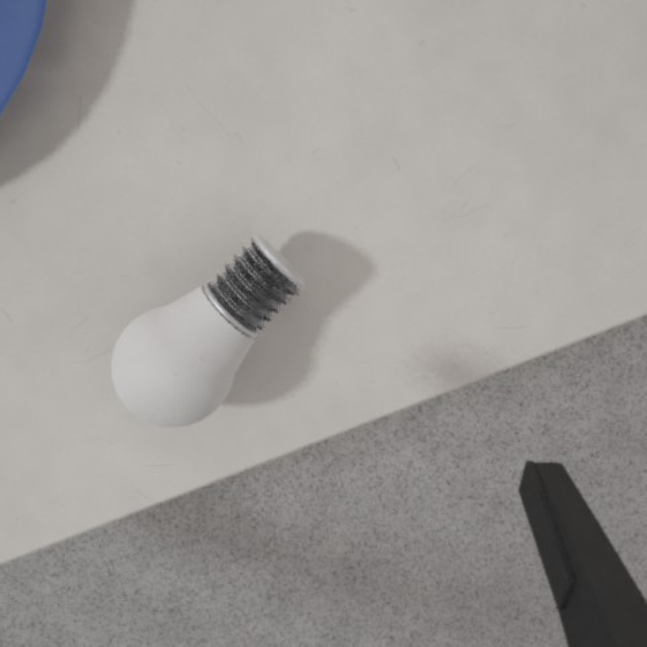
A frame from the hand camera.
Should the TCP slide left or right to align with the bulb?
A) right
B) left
B

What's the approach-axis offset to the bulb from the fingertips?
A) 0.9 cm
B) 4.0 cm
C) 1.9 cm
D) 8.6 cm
D

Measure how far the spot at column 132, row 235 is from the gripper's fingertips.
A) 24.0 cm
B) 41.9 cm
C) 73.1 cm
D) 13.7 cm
D

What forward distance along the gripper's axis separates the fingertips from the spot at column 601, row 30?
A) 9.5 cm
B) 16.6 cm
B

